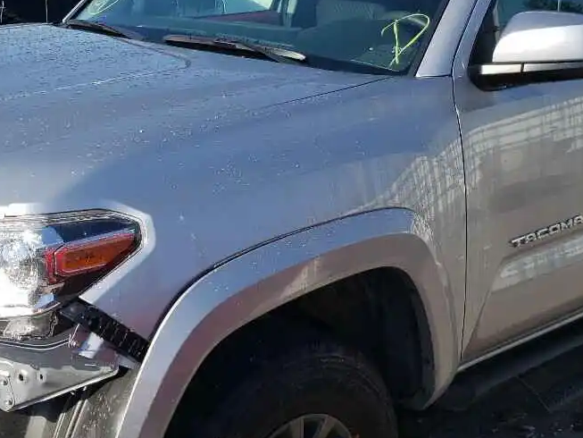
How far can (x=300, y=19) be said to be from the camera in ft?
11.3

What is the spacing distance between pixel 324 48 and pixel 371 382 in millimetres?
990

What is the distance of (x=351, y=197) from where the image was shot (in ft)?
8.94

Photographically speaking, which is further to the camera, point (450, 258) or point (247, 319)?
point (450, 258)

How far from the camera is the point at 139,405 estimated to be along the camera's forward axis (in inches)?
91.7

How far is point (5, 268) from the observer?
2290 millimetres

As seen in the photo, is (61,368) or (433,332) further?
(433,332)

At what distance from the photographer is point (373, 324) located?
3116 millimetres

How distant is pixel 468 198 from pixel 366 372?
1.88 feet

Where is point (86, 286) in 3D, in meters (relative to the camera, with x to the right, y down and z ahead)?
(-0.42, 0.14, 2.30)

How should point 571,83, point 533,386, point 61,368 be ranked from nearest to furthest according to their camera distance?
point 61,368, point 571,83, point 533,386

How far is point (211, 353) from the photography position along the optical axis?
2614 mm

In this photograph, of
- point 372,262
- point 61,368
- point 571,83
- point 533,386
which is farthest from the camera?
point 533,386

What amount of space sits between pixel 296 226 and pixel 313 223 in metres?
0.06

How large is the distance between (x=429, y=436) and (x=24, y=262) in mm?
2315

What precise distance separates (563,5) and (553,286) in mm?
895

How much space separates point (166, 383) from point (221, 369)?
271 millimetres

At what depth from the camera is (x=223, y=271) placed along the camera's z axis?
7.97ft

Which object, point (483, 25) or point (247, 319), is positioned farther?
point (483, 25)

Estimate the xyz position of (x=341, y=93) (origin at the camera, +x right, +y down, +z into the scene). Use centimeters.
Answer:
(13, -33, 290)

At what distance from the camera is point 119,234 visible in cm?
233

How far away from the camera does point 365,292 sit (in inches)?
119

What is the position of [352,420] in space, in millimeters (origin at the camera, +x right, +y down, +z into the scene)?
(155, 514, 2862)
